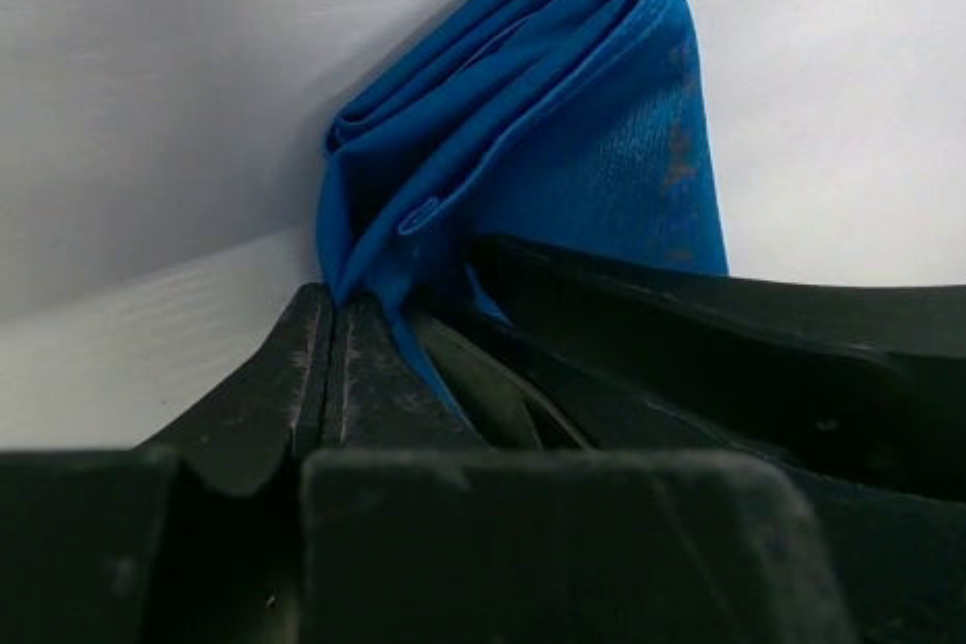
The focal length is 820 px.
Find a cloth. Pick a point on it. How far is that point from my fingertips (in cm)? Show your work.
Where the fingertips would meet: pixel (339, 301), depth ≈ 14.9 cm
Cloth: pixel (543, 119), depth ≈ 15.5 cm
Forward = object depth - fingertip depth = 15.5 - 14.9 = 0.6 cm
Right of the fingertips ≈ 3.9 cm
Down from the fingertips ≈ -3.4 cm
Total distance = √(forward² + right² + down²) = √(0.6² + 3.9² + (-3.4)²) = 5.2 cm
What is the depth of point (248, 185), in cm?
15.6
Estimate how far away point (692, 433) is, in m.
0.106
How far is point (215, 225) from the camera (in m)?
0.156
